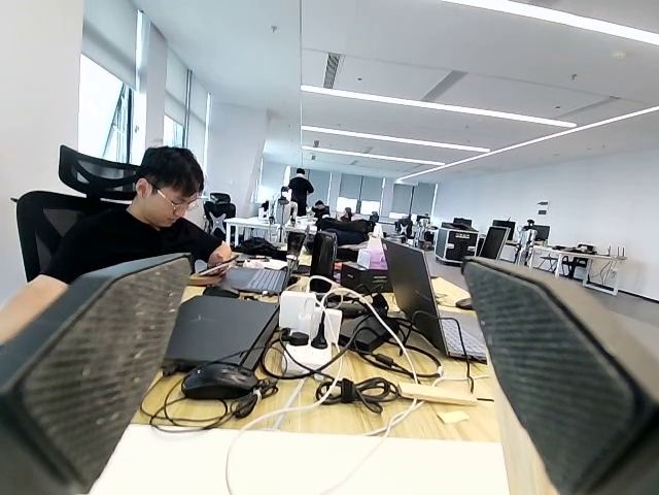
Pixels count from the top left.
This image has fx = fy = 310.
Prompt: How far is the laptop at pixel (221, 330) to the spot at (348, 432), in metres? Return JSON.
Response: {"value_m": 0.350}

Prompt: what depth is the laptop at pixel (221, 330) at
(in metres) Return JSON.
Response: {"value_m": 0.655}

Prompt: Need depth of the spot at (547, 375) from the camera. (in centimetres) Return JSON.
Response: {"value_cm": 6.1}

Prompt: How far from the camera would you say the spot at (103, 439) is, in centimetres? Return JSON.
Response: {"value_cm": 6.1}

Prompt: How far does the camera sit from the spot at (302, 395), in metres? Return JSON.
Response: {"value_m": 0.497}

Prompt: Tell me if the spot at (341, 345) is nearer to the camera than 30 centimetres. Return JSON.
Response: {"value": false}

